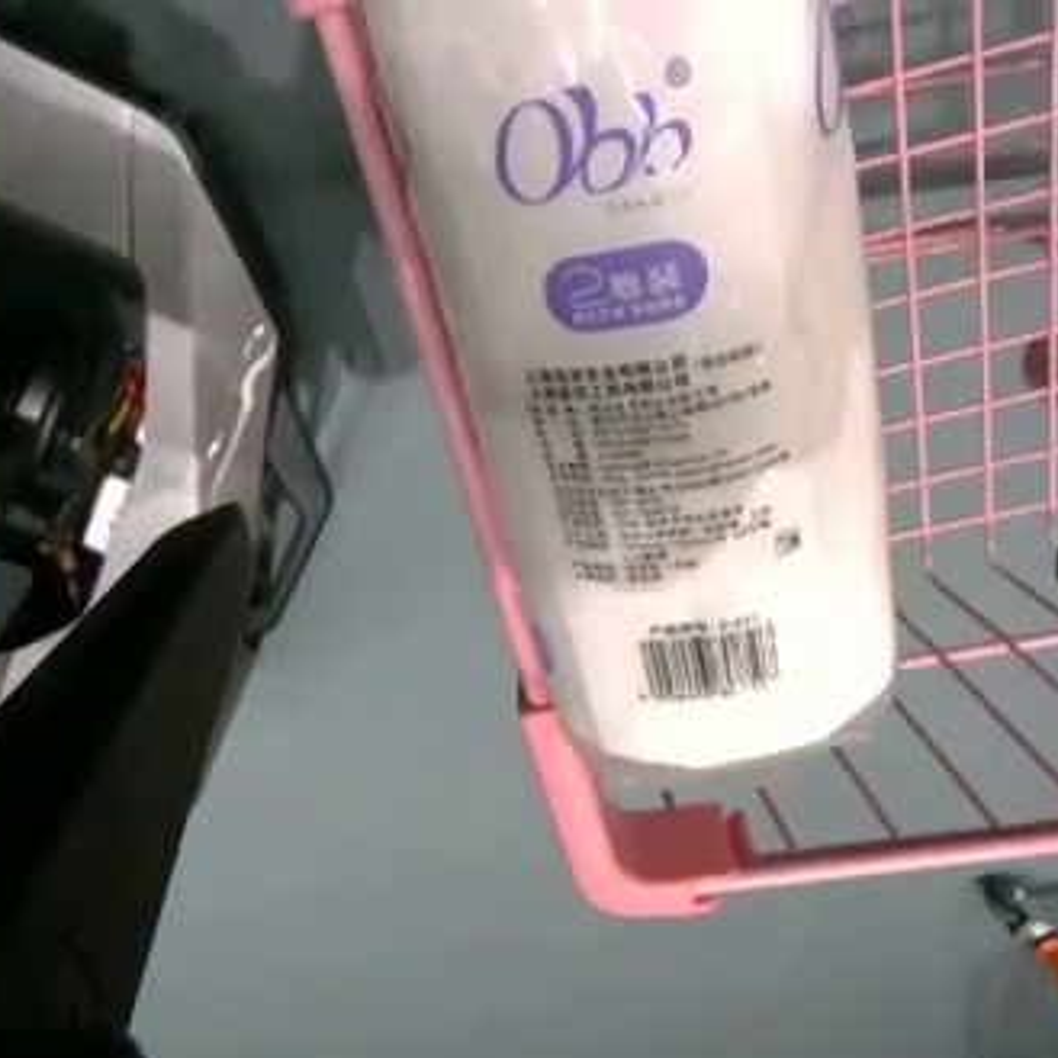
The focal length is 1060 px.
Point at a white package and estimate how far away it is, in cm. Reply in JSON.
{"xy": [619, 127], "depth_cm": 16.3}
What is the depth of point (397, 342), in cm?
90.0
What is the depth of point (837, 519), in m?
0.201
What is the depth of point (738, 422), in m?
0.182
